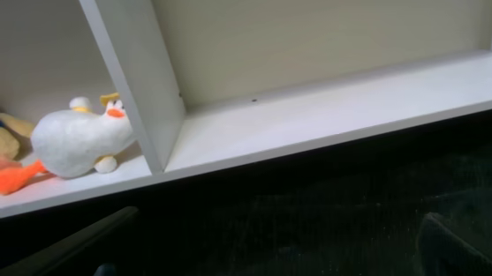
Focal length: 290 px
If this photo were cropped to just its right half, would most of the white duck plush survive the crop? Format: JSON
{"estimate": "no"}
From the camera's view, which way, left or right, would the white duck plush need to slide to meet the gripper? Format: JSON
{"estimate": "right"}
